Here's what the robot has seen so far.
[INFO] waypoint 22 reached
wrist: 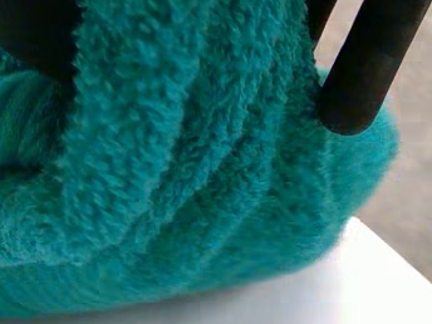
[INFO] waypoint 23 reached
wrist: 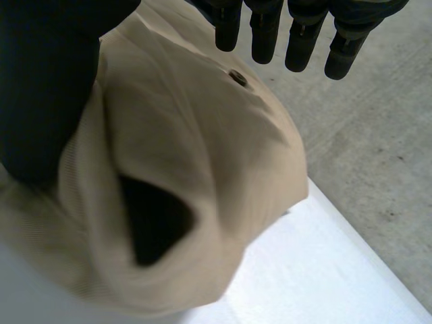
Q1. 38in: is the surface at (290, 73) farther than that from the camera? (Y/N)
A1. N

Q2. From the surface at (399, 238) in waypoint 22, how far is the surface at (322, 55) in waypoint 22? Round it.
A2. Best guess: 9in.

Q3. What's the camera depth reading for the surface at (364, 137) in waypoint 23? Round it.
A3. It's roughly 23in from the lens.

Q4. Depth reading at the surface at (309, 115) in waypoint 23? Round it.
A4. The depth is 26in.

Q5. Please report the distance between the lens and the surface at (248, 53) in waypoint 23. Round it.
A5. 30in from the camera.

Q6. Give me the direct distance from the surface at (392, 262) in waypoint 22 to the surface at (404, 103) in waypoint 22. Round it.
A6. Straight line: 13in.

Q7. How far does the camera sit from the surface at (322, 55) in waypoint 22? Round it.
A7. I'd estimate 20in.

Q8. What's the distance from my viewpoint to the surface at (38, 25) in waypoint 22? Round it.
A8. It's about 3in away.

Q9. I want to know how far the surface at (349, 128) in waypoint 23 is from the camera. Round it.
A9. Close to 24in.

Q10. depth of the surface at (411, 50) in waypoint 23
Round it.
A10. Depth: 22in.

